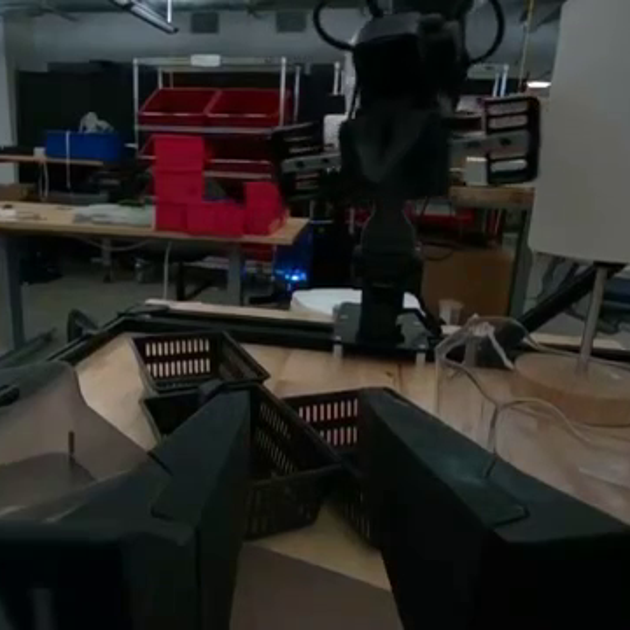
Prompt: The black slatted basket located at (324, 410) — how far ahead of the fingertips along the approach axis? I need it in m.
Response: 0.344 m

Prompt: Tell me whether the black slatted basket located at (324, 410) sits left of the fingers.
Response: no

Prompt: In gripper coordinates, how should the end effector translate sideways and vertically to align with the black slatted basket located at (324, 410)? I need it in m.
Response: 0.044 m right, then 0.189 m down

